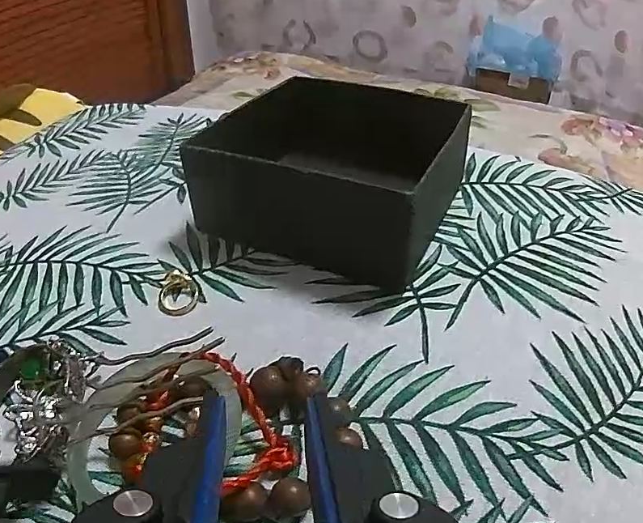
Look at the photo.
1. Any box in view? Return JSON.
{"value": true}
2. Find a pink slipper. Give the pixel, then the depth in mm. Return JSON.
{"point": null, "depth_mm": null}
